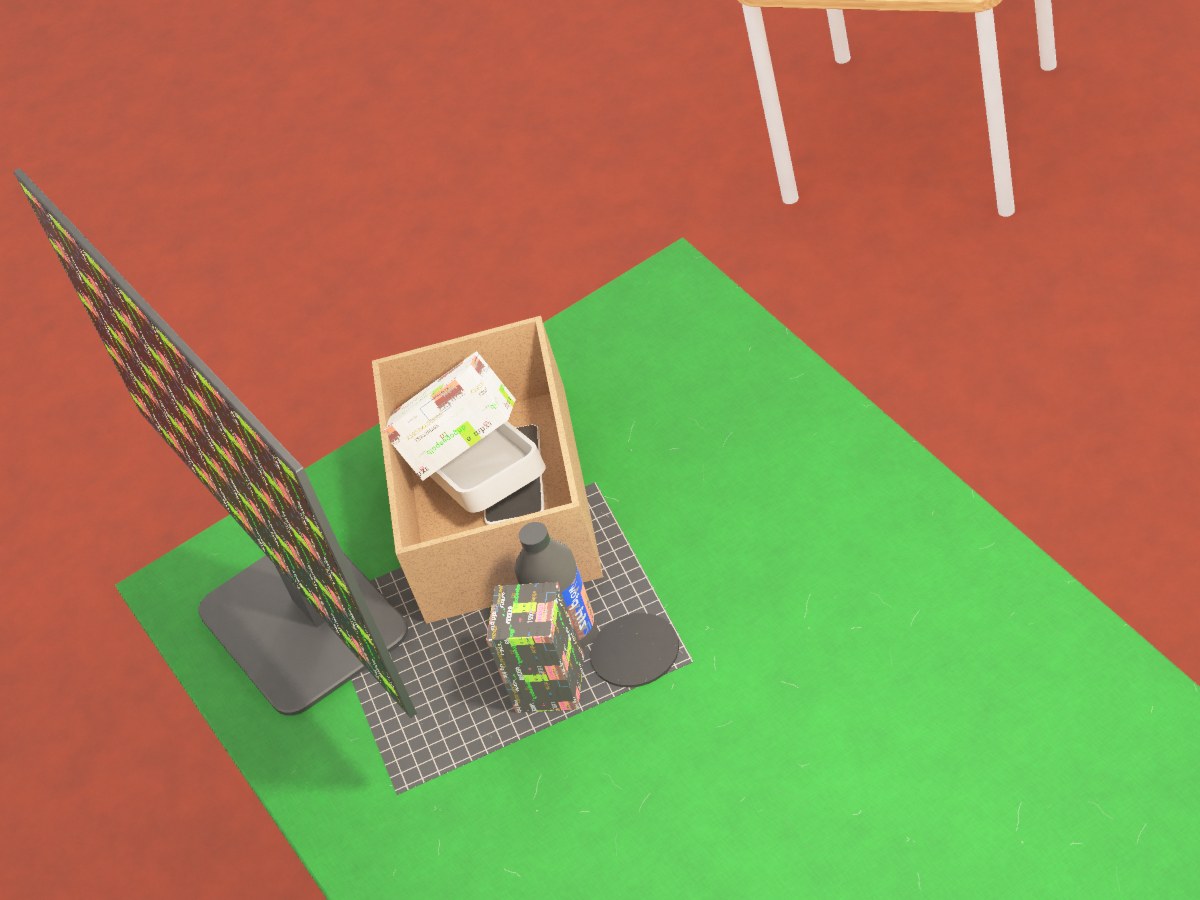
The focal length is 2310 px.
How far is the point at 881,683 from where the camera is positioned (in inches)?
91.92

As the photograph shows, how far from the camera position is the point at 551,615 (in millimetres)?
2320

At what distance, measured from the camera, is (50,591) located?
12.391ft

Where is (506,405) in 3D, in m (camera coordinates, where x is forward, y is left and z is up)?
(2.557, 0.104, 0.049)

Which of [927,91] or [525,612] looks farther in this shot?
[927,91]

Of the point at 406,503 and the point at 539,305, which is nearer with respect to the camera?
the point at 406,503

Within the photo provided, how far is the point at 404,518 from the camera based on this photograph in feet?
8.24

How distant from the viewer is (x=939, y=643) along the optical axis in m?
2.35

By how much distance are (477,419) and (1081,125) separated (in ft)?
6.00

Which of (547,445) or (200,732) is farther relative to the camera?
(200,732)

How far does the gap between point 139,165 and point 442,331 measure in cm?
87.5

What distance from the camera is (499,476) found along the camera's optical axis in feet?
8.28

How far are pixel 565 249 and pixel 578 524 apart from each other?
1.69 metres

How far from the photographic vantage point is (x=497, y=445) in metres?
2.63

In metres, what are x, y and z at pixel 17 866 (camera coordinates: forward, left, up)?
(3.413, 0.861, -0.616)

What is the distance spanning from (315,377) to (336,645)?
152.8 cm

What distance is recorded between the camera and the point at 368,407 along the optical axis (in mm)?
3907

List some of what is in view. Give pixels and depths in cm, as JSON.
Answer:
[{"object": "coaster", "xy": [634, 650], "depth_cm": 242.4}, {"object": "tray", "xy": [491, 469], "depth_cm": 259.3}]
